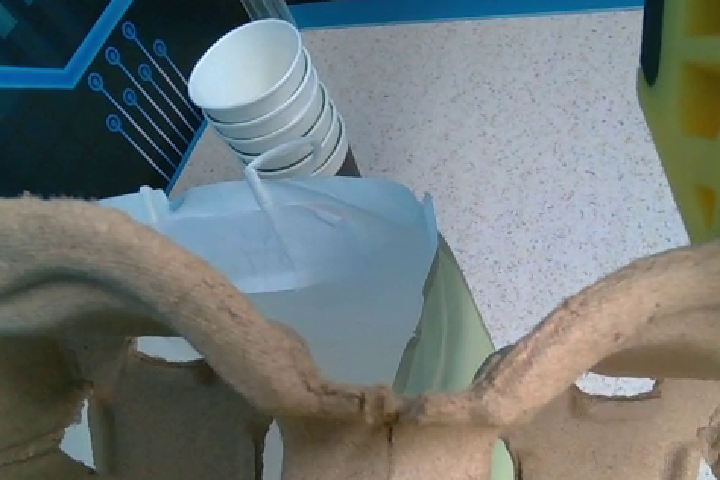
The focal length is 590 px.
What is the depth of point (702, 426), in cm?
10.0
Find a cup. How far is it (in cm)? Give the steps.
Location: (246, 76)
Opposite edges: (197, 106), (301, 40)
Span in pixels = √((301 - 197)² + (106 - 40)²) = 123 px
Actual span ≈ 8.5 cm
Distance from the camera = focal length × actual span / span in pixels = 590 × 8.5 / 123 = 40.8 cm
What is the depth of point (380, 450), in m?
0.07
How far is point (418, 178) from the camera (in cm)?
56.6
